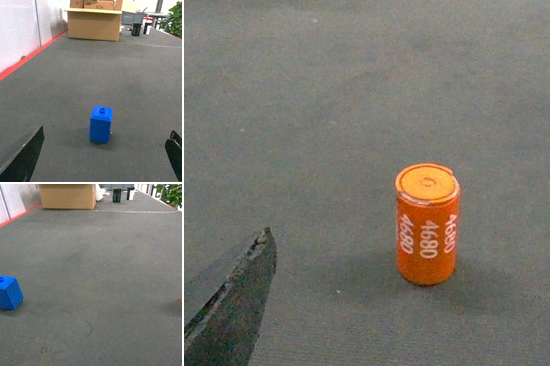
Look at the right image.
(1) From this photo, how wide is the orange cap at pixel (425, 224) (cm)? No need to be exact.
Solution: 4
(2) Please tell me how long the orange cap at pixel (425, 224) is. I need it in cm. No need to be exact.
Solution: 9
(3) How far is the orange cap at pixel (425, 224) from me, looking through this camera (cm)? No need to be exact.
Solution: 34
